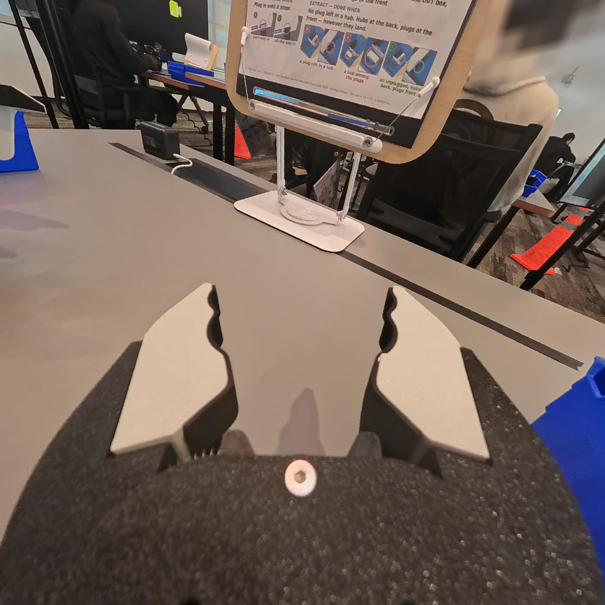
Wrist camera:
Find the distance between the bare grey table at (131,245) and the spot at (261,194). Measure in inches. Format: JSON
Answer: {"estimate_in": 11.6}
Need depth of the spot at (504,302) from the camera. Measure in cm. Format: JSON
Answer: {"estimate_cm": 40.6}
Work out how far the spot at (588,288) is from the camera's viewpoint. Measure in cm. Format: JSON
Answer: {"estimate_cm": 246.9}
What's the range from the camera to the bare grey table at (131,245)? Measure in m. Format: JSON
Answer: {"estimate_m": 0.323}
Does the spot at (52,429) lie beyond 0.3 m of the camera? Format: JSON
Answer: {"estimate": false}
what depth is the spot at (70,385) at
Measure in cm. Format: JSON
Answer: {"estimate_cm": 18.6}
